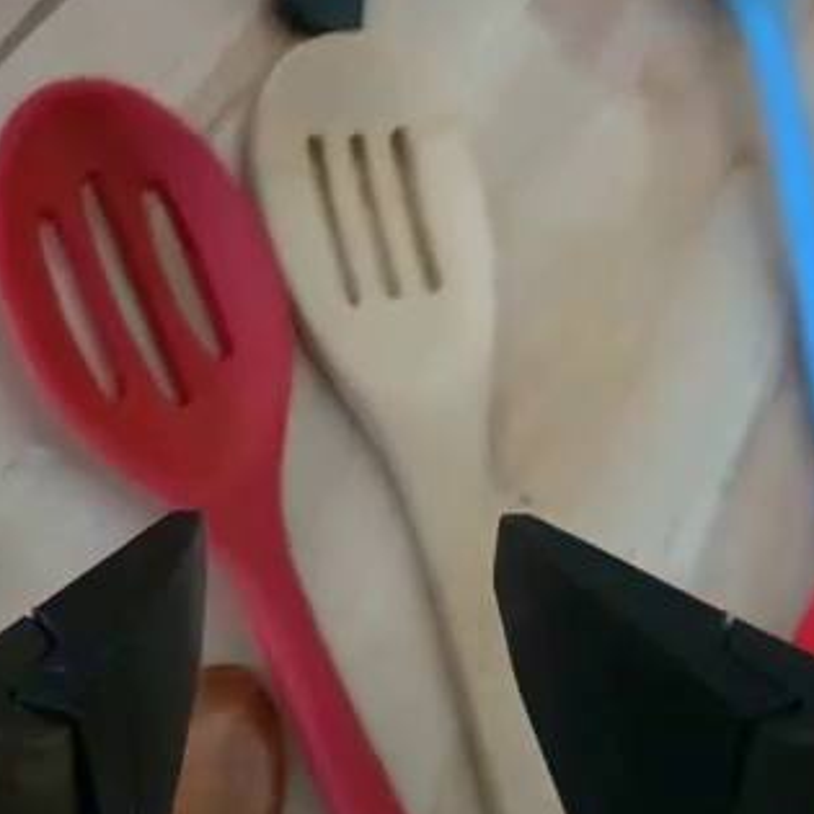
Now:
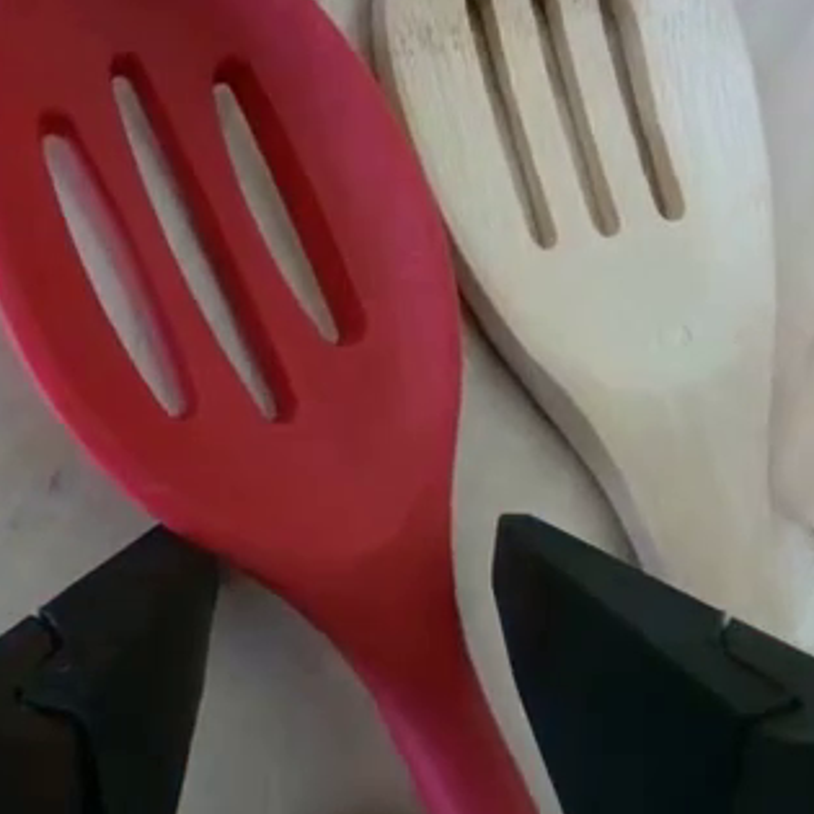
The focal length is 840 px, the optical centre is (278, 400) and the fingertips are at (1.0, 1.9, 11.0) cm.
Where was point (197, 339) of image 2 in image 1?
[129, 353]
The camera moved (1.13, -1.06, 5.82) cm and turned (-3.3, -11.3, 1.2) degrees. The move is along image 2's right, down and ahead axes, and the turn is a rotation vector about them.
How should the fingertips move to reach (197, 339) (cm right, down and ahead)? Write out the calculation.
In image 1: (129, 353)
Lens distortion: small
With the camera's turn undone = (129, 353) rotated by (3.3, 11.3, -1.2) degrees = (294, 307)
Parallax in x = 294 - 197 = 97 px
Pixels from centre = 294 - 278 = 16 px
Depth = (focal length * move right - pixels from centre * move ahead) / parallax = (840 * 1.13 - 16 * 5.82) / 97 = (949.2 - 93.12) / 97 = 856.08 / 97 = 8.8 cm
Right of the camera = (x - centre x) * depth / focal length = (197 - 278) * 8.8 / 840 = -0.8 cm
Down from the camera = (y - centre y) * depth / focal length = (339 - 400) * 8.8 / 840 = -0.6 cm
Offset = (right, down, depth) - fingertips = (-0.8, -0.6, 8.8) - (1.0, 1.9, 11.0) = (-1.8, -2.5, -2.2) cm
Between the fingers? no
